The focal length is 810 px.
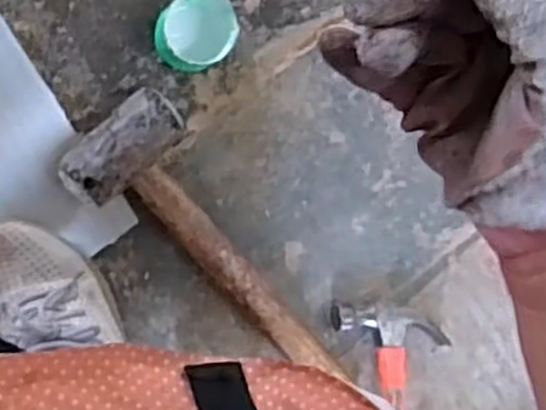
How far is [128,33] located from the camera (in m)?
0.709

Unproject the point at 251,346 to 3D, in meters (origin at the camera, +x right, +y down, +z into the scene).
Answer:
(-0.022, 0.130, 0.758)

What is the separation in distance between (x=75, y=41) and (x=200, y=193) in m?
0.177

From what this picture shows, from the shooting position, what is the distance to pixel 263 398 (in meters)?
0.440

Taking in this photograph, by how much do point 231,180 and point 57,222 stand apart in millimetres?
163

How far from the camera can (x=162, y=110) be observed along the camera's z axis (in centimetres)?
66.6

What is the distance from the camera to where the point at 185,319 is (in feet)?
2.433

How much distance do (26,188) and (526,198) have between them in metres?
0.495

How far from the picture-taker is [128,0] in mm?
705

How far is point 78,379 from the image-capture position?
397 mm

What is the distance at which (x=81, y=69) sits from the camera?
2.289ft

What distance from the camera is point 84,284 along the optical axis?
66.5cm

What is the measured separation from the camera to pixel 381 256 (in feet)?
2.596

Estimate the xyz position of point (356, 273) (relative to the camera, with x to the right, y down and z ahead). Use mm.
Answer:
(76, 64, 783)

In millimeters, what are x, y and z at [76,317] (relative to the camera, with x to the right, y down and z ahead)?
(-155, 88, 627)

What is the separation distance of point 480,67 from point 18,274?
46.7cm

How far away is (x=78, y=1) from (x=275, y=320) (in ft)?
1.096
